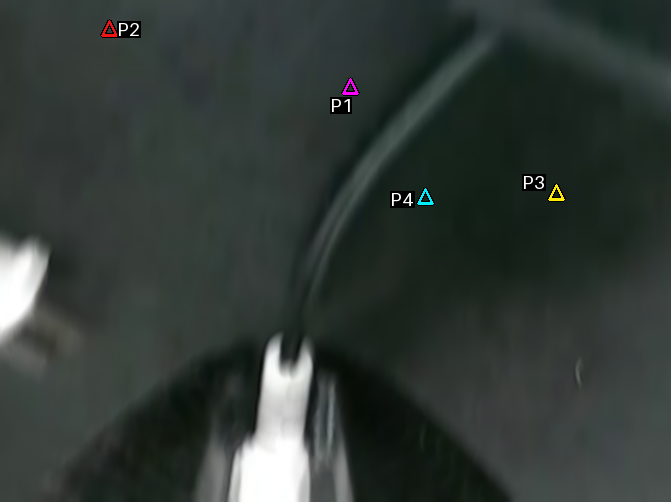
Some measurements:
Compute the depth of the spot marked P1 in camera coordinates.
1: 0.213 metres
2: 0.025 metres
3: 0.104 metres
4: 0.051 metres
3
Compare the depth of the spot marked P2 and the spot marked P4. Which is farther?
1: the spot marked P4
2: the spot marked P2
1
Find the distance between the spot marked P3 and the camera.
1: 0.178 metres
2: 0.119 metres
2
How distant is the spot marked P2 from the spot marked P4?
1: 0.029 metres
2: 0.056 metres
2
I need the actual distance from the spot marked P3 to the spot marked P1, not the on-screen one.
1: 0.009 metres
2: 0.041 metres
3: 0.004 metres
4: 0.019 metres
2
